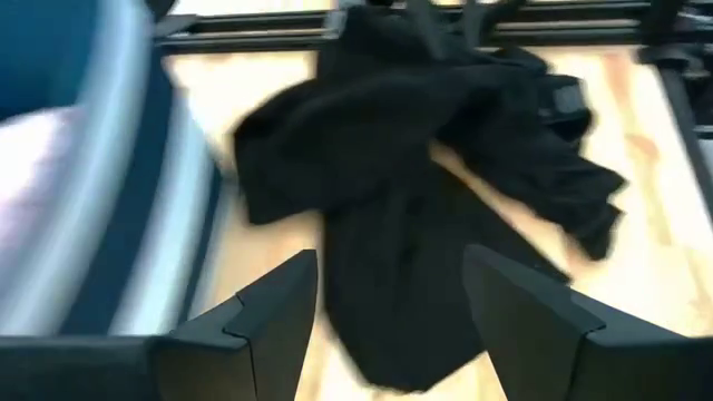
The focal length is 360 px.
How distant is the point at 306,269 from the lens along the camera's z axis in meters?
0.089

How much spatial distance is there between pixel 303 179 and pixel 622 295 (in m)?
0.328

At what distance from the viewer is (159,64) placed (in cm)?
27.6

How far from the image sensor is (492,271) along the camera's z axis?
0.086 meters

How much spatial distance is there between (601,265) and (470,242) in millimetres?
127

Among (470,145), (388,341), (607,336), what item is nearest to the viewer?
(607,336)

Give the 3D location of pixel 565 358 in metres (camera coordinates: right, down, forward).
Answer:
(0.036, 0.027, 0.062)

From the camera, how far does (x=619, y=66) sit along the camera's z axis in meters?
0.479

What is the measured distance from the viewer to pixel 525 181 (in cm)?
37.8

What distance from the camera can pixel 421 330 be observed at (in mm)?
336

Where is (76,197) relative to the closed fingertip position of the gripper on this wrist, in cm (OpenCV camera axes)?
(-15.2, -2.2, 6.9)

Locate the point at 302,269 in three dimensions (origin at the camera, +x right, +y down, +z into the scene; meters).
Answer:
(-0.014, 0.016, 0.087)

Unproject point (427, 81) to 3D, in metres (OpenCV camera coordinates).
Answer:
(0.061, -0.111, 0.325)

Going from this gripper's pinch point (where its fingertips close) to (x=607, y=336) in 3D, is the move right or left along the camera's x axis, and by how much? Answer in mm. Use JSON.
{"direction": "right", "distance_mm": 29}

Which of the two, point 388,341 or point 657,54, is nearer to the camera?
point 388,341

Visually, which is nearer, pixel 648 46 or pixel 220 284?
pixel 220 284

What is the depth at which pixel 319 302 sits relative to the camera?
363mm

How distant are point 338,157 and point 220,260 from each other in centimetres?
18.0

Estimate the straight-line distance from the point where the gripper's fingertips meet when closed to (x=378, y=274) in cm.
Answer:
24.2

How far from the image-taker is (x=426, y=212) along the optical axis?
377 millimetres

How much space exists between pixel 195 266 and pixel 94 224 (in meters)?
0.161

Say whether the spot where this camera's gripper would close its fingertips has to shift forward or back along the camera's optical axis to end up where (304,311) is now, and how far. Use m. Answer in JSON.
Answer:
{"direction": "back", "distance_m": 0.021}

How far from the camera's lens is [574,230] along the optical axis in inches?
13.97

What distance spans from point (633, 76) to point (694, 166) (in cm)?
14.9

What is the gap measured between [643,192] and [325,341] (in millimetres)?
370

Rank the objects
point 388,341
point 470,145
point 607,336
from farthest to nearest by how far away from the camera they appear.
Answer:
point 470,145 → point 388,341 → point 607,336
